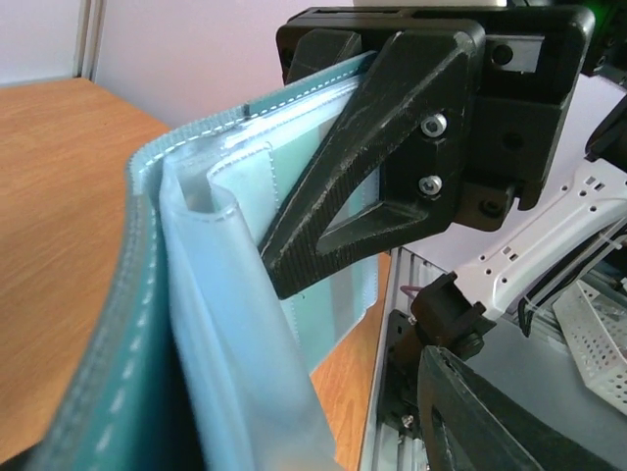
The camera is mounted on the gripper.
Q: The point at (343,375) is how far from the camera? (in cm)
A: 46.9
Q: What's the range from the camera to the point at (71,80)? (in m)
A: 0.713
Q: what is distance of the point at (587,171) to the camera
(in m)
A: 0.398
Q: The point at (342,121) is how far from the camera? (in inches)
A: 3.9
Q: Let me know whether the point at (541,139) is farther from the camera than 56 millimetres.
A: Yes.
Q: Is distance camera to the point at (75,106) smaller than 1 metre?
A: Yes.
